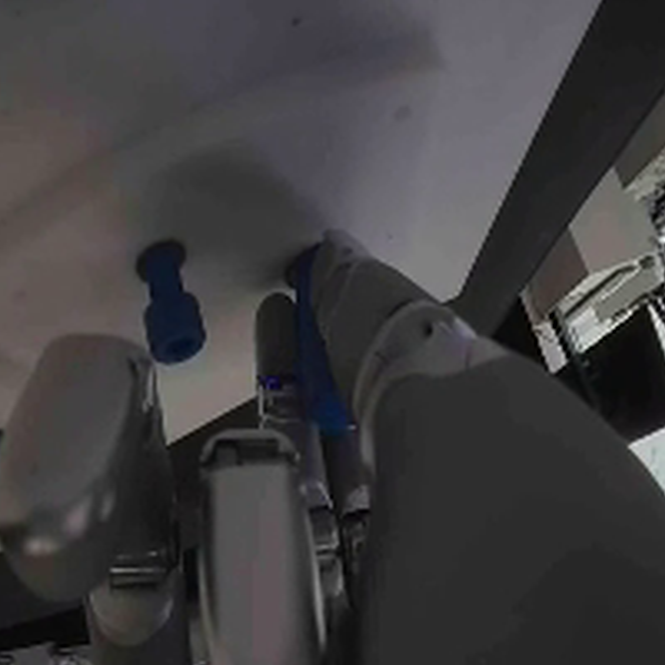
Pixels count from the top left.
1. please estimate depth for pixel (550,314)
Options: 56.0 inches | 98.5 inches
56.0 inches
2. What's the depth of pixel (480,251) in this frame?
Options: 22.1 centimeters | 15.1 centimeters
22.1 centimeters
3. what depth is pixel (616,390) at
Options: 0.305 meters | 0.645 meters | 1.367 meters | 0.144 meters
1.367 meters
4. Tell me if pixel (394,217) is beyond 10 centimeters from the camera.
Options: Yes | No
Yes
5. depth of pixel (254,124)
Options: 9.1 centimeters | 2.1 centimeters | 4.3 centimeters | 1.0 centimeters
9.1 centimeters
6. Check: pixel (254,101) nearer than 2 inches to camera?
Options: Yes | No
No
